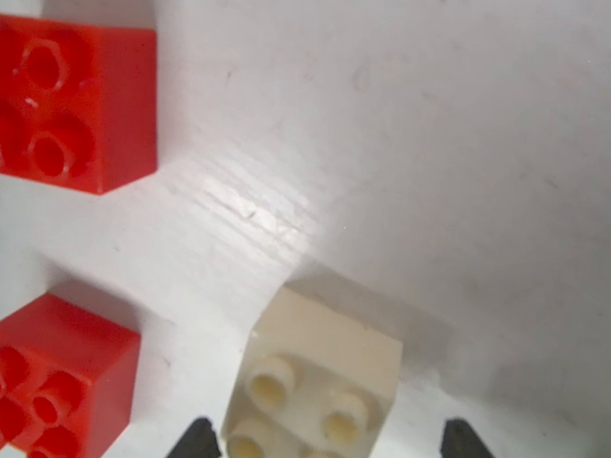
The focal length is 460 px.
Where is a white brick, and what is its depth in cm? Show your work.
Pixel: (312, 395)
Edge pixels: (239, 368), (380, 434)
Size in the image = sqrt((380 - 239)**2 + (434 - 368)**2) = 156 px
Physical size ~ 3.0 cm
Distance from the camera = focal length * physical size / size in the image = 460 * 3.0 / 156 = 8.8 cm
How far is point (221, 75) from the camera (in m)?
0.10
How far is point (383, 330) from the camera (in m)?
0.11
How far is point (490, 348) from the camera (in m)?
0.10
